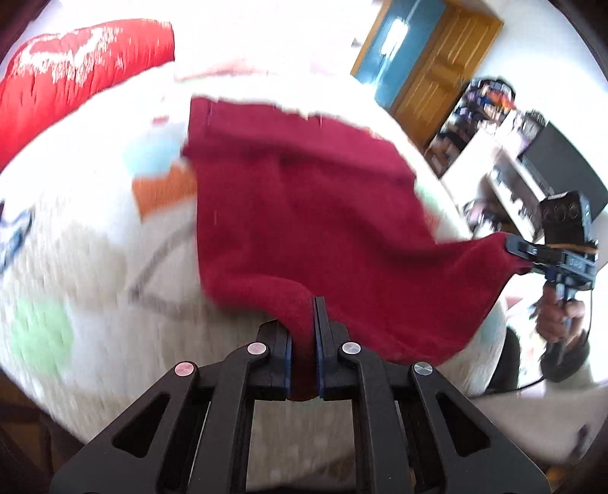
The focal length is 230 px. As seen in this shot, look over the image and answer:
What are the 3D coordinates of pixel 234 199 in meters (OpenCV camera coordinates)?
(-0.066, -0.050, 0.224)

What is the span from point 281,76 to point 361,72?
265.9 centimetres

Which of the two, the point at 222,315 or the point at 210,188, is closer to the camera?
the point at 222,315

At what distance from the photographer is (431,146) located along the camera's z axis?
204.7 centimetres

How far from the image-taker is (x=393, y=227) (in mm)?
270

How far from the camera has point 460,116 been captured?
1567mm

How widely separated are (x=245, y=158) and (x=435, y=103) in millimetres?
2863

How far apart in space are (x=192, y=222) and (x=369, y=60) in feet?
10.736

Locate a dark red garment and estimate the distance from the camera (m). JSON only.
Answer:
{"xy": [304, 213], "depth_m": 0.248}

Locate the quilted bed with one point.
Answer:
[84,274]

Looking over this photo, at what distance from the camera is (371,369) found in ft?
0.218

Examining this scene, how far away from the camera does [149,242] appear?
0.189 meters

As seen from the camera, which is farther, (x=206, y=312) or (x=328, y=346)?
(x=206, y=312)

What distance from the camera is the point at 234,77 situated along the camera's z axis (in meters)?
0.472

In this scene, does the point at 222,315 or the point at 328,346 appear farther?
the point at 222,315

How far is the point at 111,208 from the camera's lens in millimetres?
190

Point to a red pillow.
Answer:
(76,80)

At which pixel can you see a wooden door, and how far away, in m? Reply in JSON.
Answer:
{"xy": [437, 76], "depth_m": 1.880}

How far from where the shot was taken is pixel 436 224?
35.3cm

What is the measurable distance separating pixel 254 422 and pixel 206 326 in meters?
0.086

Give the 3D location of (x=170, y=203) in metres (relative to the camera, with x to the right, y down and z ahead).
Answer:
(-0.138, -0.048, 0.218)
